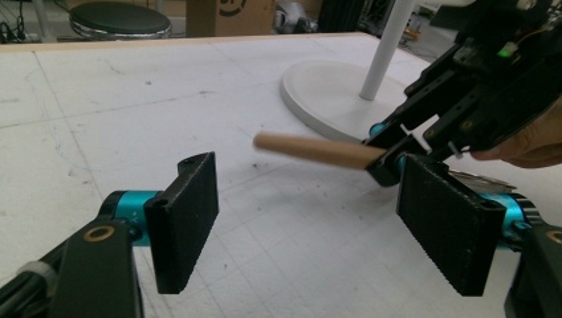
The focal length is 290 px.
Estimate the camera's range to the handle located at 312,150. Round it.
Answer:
8 in
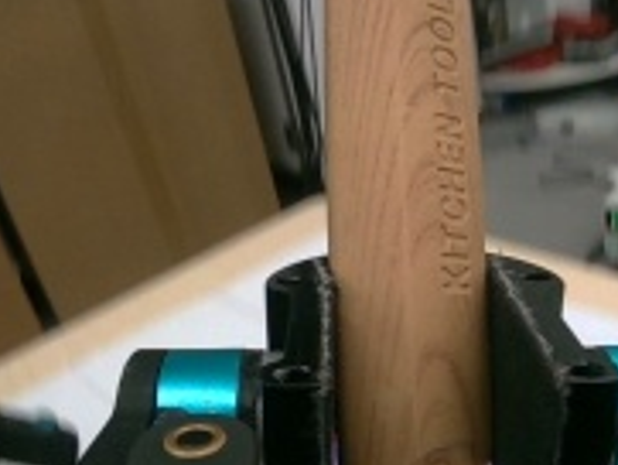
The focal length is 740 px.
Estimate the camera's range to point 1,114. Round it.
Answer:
67 in
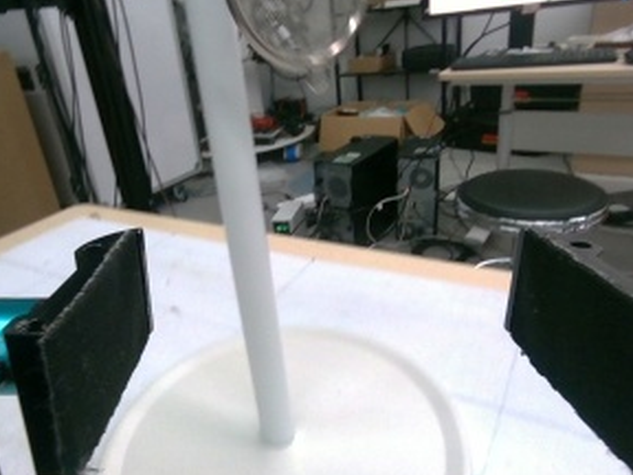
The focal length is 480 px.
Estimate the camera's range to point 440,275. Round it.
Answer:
18 in
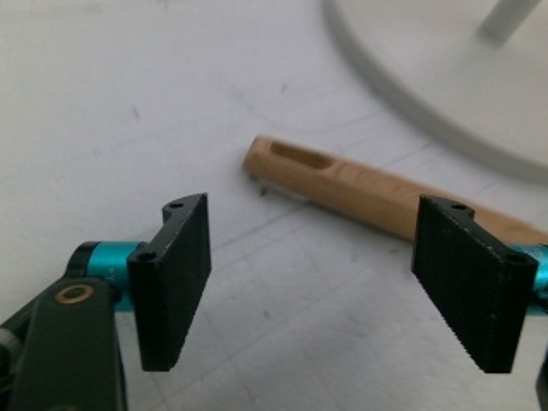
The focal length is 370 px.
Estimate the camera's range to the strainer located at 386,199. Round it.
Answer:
5 in
